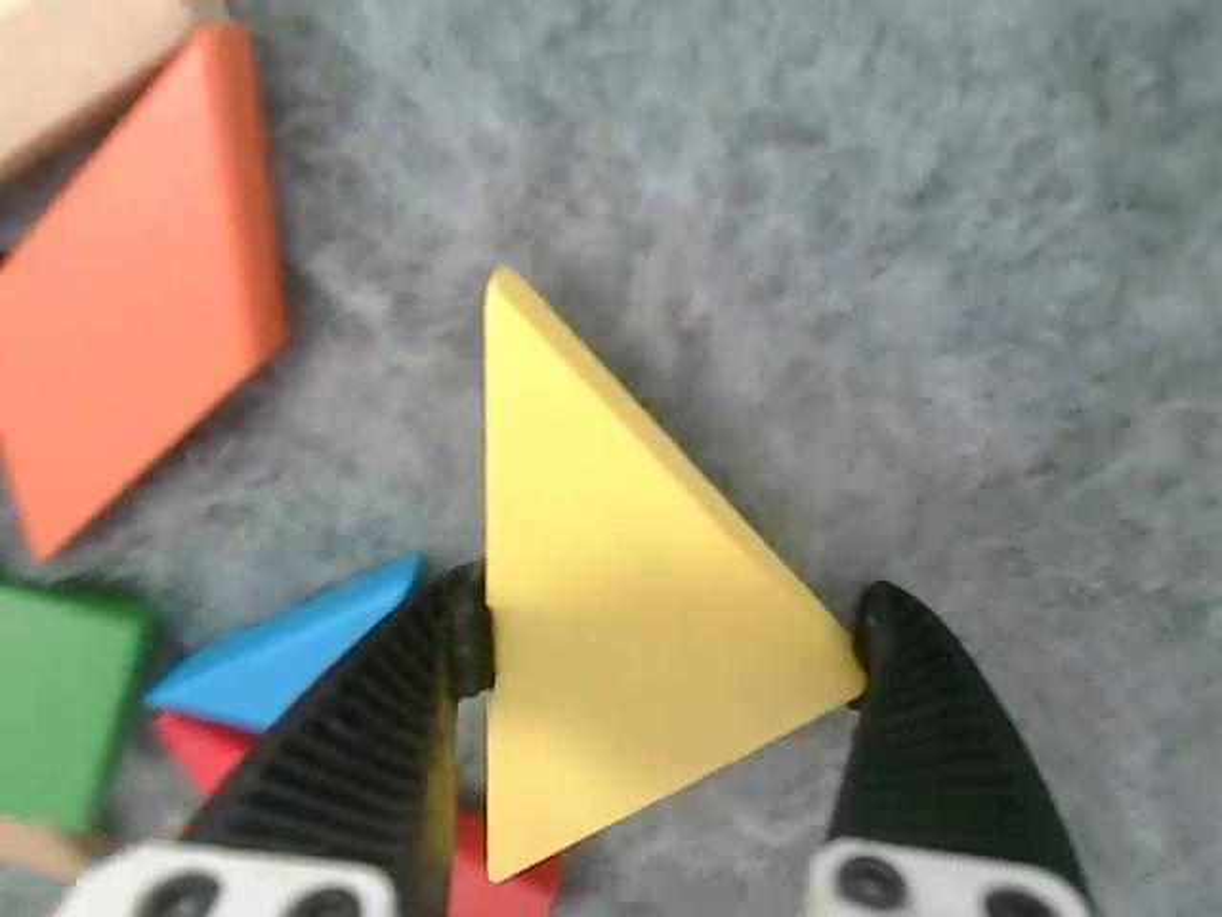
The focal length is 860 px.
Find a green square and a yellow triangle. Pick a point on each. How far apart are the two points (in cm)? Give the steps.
Green square: at (73, 640), depth ≈ 11.9 cm
Yellow triangle: at (663, 648), depth ≈ 11.0 cm
Difference in the image plane ≈ 8.1 cm
Depth difference = 11.9 − 11.0 = 0.9 cm
Distance = √(difference in the image plane² + depth difference²) = √(8.1² + 0.9²) = 8.1 cm
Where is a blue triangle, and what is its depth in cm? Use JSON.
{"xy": [243, 679], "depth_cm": 12.1}
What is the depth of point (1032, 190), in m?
0.09
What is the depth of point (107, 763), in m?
0.13
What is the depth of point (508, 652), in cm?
11.3
